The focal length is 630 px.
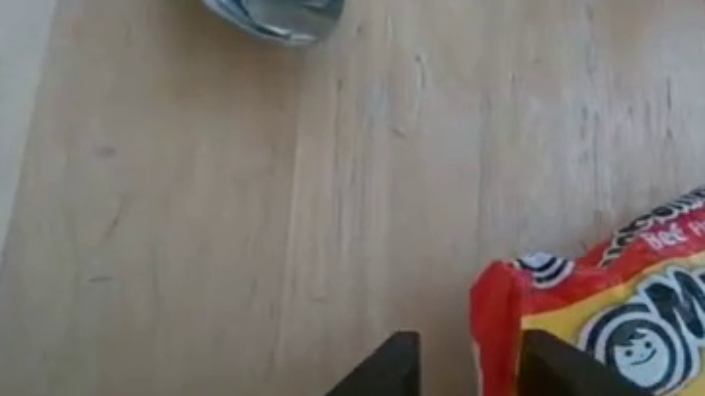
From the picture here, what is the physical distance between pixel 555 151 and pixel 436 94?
0.038 m

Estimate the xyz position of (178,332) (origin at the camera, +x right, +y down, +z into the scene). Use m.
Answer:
(-0.031, 0.024, 0.115)

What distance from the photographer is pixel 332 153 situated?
0.138 m

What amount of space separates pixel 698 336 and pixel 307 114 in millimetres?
90

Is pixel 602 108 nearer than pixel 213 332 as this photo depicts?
No

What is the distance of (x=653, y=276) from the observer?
117 mm

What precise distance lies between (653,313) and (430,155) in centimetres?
6.1

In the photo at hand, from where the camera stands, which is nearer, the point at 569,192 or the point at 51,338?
the point at 51,338

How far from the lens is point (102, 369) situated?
0.109 m

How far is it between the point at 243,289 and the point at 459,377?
0.170 feet

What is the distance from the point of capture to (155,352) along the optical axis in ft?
0.370

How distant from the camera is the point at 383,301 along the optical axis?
13.4cm

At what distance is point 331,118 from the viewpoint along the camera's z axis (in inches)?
5.50

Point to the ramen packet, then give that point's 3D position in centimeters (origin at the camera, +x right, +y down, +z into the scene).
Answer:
(489, 305), at (2.5, 1.9, 11.2)

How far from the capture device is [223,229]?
0.123 meters

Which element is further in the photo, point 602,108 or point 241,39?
point 602,108

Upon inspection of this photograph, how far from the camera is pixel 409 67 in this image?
0.152 m

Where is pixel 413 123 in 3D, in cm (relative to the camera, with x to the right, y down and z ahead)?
(1.4, -1.7, 14.9)
